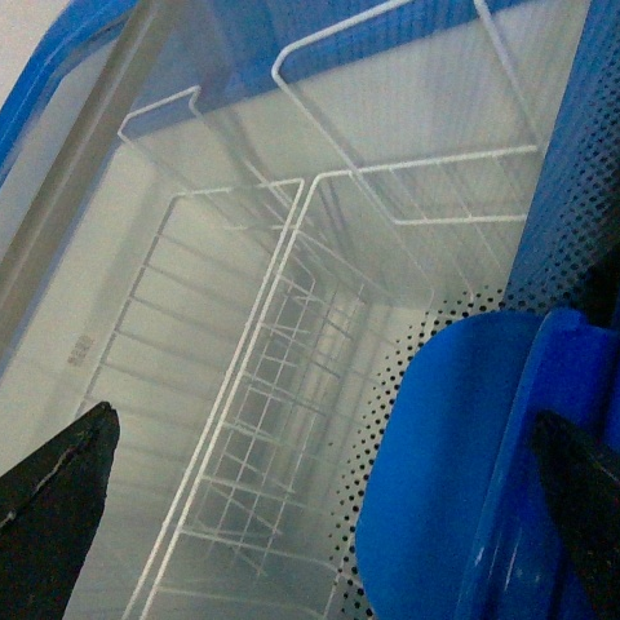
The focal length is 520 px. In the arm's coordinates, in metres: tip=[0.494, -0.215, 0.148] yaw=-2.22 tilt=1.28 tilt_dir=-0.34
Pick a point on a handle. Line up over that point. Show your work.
Handle: pixel (444, 465)
Going straight down, the gripper lands at: (401, 463)
Gap right in the picture ≈ 0.011 m
Gap up in the picture ≈ -0.003 m
Picture right, in the arm's axes = (cos(yaw), sin(yaw)) = (cos(-2.22), sin(-2.22)) = (-0.605, -0.797)
Picture up, in the arm's axes = (-sin(yaw), cos(yaw)) = (0.797, -0.605)
Move = gap right × picture right + gap up × picture up = 0.011 × (-0.605, -0.797) + (-0.003) × (0.797, -0.605) = (-0.009, -0.007) m
Target = tip + move = (0.494, -0.215) + (-0.009, -0.007) = (0.485, -0.222) m
Length of the move = √((-0.009)² + (-0.007)²) = 0.011 m
Lined up already (within 0.02 m)? 0.011 < 0.02, so yes
